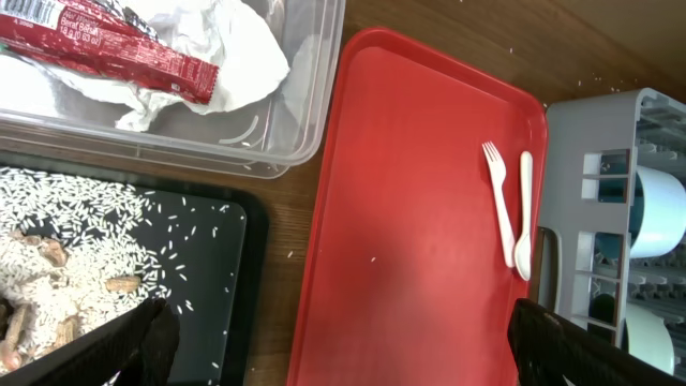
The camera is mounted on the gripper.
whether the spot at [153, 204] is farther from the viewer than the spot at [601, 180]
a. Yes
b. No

b. No

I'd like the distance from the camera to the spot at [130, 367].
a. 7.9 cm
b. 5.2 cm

a. 7.9 cm

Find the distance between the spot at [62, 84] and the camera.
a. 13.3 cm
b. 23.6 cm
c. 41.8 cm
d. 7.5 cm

b. 23.6 cm

